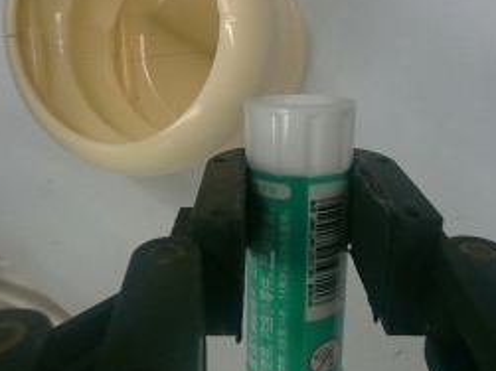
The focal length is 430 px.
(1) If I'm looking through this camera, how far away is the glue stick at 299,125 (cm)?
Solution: roughly 8.2cm
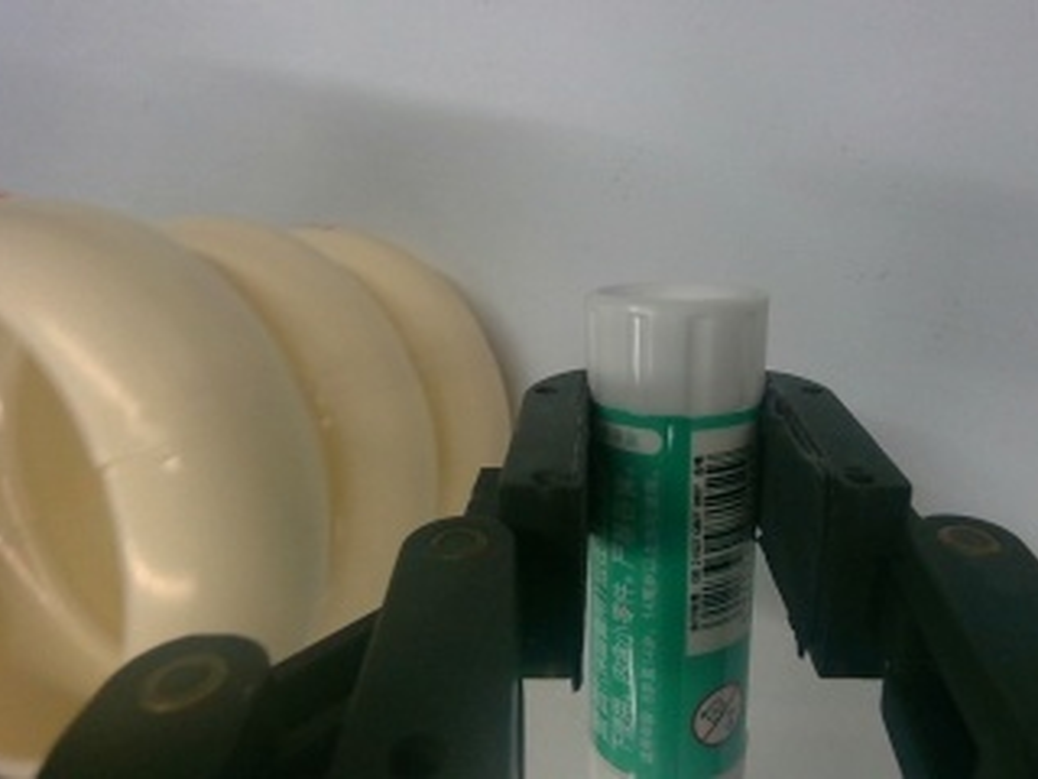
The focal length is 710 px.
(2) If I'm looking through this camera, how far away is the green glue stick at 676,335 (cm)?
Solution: roughly 8.4cm
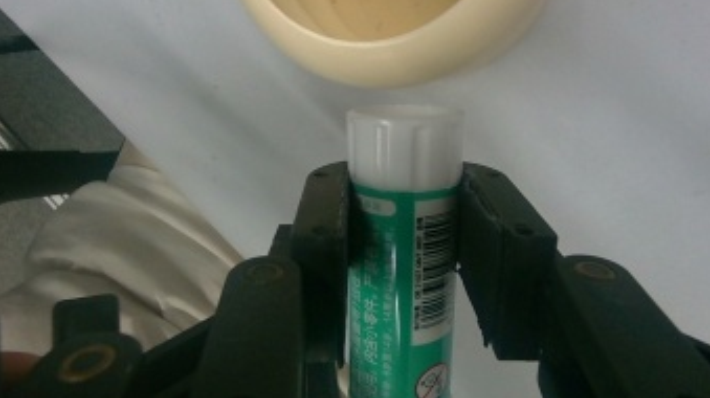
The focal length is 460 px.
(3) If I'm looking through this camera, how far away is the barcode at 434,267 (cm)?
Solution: roughly 8.8cm
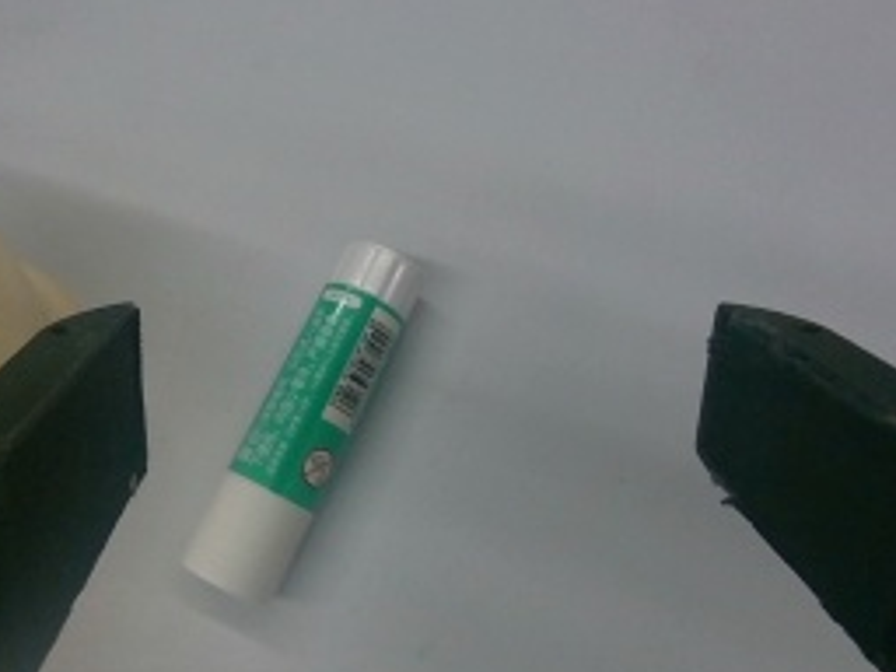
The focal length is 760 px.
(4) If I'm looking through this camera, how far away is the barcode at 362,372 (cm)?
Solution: roughly 19.4cm
